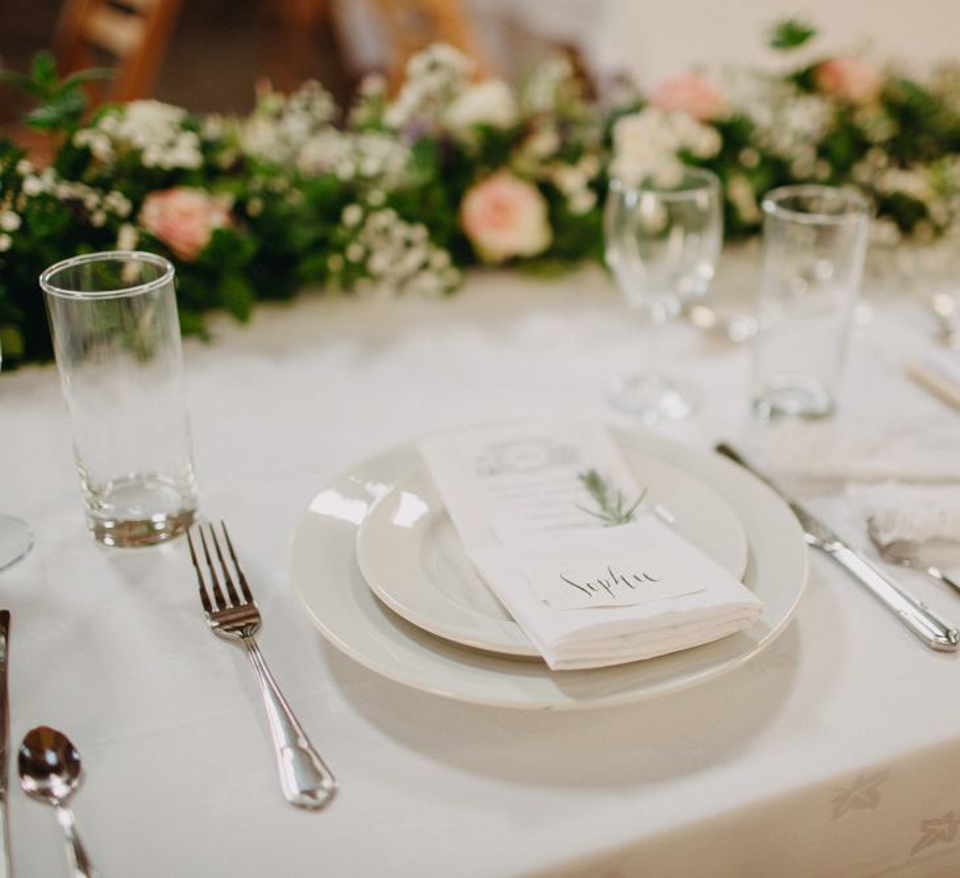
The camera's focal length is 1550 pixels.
(1) the stemmed wine glass at (661, 270) how wide
Solution: That'd be about 6.7 centimeters.
(2) From the camera's point of view, which is nearer: the round dinner plate at (511, 674) or the stemmed wine glass at (661, 270)?
Solution: Going with the round dinner plate.
(3) Which of the two, the round dinner plate at (511, 674) or the clear glass tumbler at (124, 394), is bigger when measured along its longest axis?
Solution: The round dinner plate wins.
(4) would the clear glass tumbler at (124, 394) be more than 4 centimeters across
True or false?
Solution: True
(5) Between the round dinner plate at (511, 674) and the stemmed wine glass at (661, 270), what's the distance?
Solution: I get 41.2 centimeters.
(6) Distance of the clear glass tumbler at (124, 394) from the lens?
Solution: Roughly 82.1 centimeters from the viewpoint.
